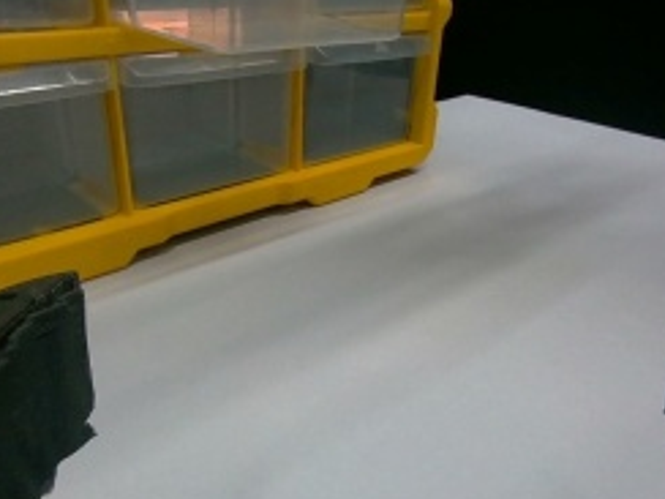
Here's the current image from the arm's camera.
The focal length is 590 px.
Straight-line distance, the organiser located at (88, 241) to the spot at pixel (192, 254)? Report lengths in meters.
0.059 m
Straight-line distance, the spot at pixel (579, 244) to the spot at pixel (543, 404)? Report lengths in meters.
0.170 m
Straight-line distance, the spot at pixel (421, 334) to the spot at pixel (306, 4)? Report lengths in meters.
0.194 m
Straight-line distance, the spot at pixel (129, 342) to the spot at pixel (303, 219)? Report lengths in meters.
0.161 m
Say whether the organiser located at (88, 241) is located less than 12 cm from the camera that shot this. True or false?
false
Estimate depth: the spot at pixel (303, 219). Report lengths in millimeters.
389 mm
